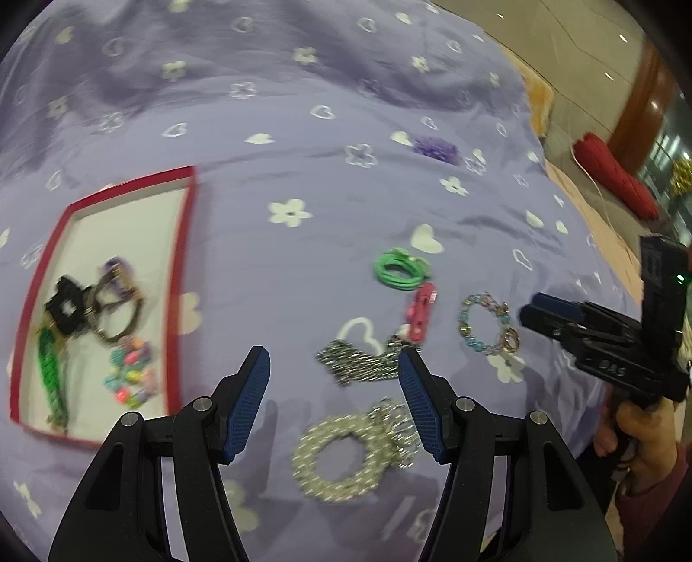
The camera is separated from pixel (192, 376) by 16.1 centimeters.
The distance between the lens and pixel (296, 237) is 24.8 centimeters.
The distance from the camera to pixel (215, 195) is 26.7 centimeters.
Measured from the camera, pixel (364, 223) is 27.0 centimeters away.
